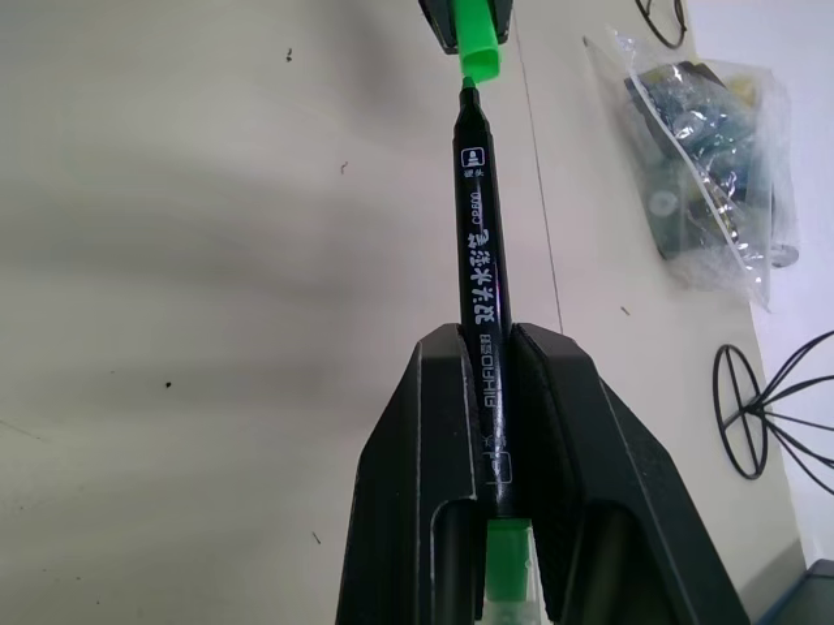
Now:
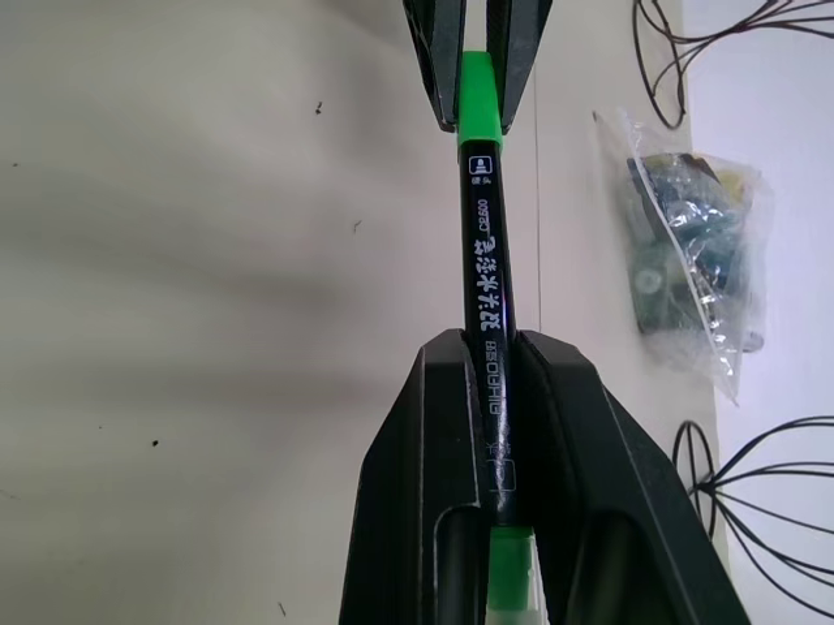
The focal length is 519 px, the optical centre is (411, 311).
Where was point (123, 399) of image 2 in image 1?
[128, 351]
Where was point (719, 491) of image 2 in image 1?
[769, 411]
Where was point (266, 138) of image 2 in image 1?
[237, 90]
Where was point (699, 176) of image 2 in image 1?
[701, 82]
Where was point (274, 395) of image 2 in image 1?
[280, 339]
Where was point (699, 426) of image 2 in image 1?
[738, 348]
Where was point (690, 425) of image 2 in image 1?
[728, 348]
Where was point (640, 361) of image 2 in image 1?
[665, 285]
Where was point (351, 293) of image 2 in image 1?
[346, 236]
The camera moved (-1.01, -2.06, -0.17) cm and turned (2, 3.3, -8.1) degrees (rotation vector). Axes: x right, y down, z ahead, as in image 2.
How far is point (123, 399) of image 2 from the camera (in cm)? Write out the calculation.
In image 1: (128, 351)
Lens distortion: small
With the camera's turn undone = (128, 351) rotated by (-2, -3.3, 8.1) degrees = (83, 327)
Shift in y = 327 - 399 = -72 px
Pixels from centre = 327 - 311 = 16 px
Depth = (focal length * move down - pixels from centre * move ahead) / shift = (519 * (-2.06) - 16 * (-0.17)) / (-72) = (-1069.14 - (-2.72)) / (-72) = -1066.42 / (-72) = 14.8 cm
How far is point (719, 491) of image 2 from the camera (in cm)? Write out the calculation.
In image 1: (769, 411)
Lens distortion: small
With the camera's turn undone = (769, 411) rotated by (-2, -3.3, 8.1) degrees = (711, 472)
Shift in y = 472 - 491 = -19 px
Pixels from centre = 472 - 311 = 161 px
Depth = (focal length * move down - pixels from centre * move ahead) / shift = (519 * (-2.06) - 161 * (-0.17)) / (-19) = (-1069.14 - (-27.37)) / (-19) = -1041.77 / (-19) = 54.8 cm
